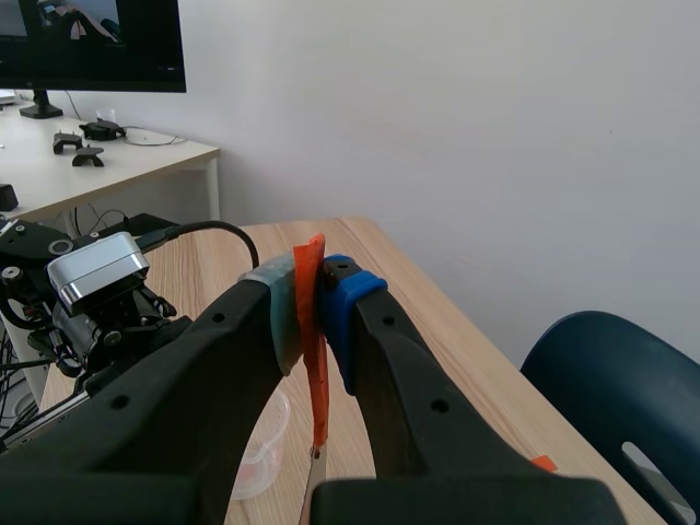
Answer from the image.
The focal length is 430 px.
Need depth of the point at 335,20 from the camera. 98.9 cm
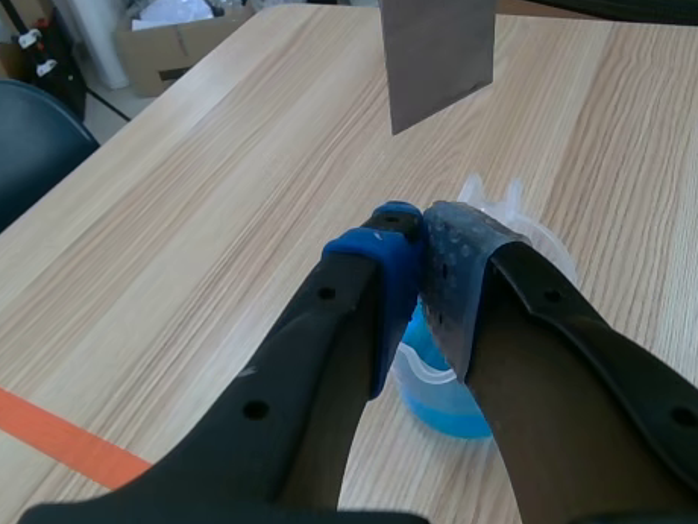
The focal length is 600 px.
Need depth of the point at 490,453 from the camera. 29.0 cm
